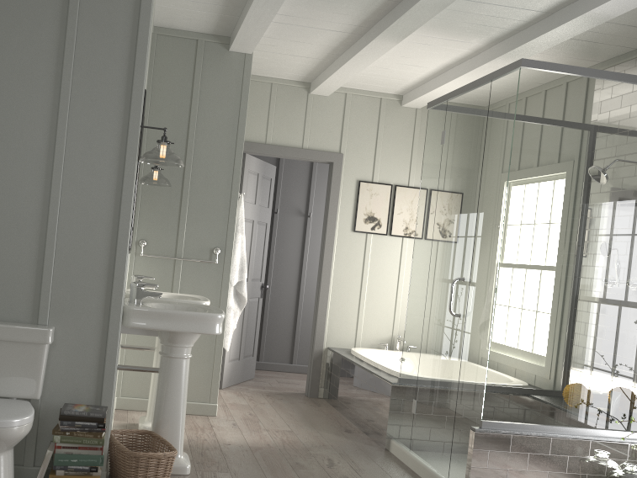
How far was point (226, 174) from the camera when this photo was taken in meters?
5.45

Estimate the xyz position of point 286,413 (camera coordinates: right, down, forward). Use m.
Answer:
(-0.25, 1.38, 5.83)

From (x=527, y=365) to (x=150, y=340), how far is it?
8.73 feet

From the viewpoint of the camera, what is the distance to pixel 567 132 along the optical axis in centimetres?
403

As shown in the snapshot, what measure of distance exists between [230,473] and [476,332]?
1552 millimetres

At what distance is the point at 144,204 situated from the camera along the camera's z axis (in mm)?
5304

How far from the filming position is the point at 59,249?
3486 mm

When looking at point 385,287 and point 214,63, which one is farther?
point 385,287

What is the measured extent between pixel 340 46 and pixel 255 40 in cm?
68

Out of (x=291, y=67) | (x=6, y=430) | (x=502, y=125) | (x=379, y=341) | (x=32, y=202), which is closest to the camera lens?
(x=6, y=430)

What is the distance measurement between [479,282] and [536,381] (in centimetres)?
59

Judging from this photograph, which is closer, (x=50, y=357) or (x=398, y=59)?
(x=50, y=357)

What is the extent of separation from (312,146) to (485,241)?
2854mm

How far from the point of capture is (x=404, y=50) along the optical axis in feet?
17.9

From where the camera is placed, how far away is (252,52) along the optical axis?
545 centimetres

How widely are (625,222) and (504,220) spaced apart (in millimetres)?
675

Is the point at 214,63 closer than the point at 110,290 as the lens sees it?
No

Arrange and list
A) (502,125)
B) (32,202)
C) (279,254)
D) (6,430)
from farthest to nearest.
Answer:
1. (279,254)
2. (502,125)
3. (32,202)
4. (6,430)

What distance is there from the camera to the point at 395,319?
6.84 meters

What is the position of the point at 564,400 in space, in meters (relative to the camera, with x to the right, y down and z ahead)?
(1.28, 0.85, 4.02)

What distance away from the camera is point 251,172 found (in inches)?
265

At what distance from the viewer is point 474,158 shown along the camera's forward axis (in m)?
4.36

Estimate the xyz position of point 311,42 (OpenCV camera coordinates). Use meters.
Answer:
(-0.05, -1.41, 5.43)
